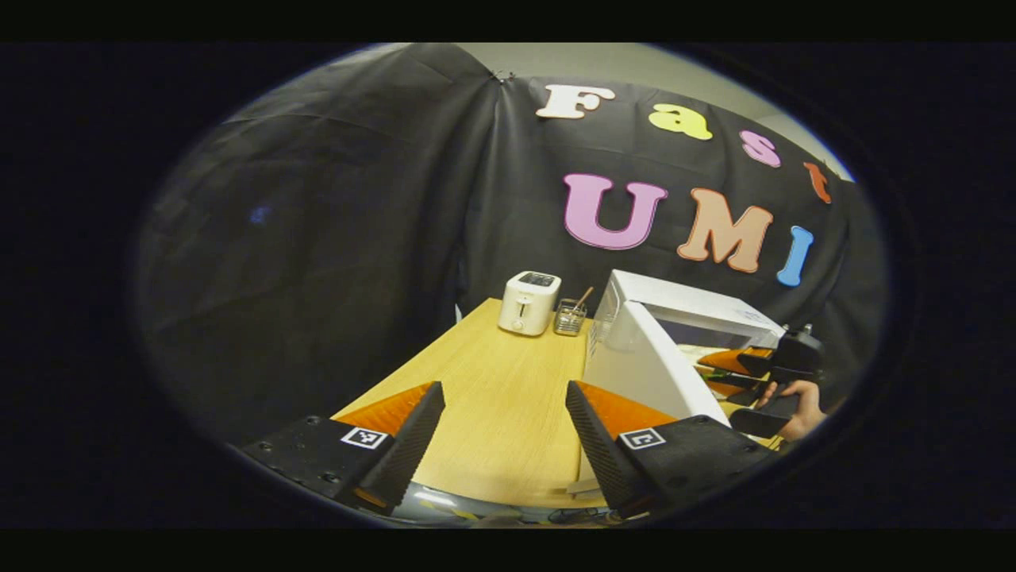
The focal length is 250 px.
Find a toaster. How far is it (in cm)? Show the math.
Location: (527, 302)
Edge pixels: (503, 294), (551, 310)
Span in the image = √((551 − 503)² + (310 − 294)²) = 51 px
Actual span ≈ 12.6 cm
Depth = focal length × actual span / span in the image = 250 × 12.6 / 51 = 61.8 cm
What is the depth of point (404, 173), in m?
0.479
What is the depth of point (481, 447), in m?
0.289
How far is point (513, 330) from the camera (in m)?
0.629
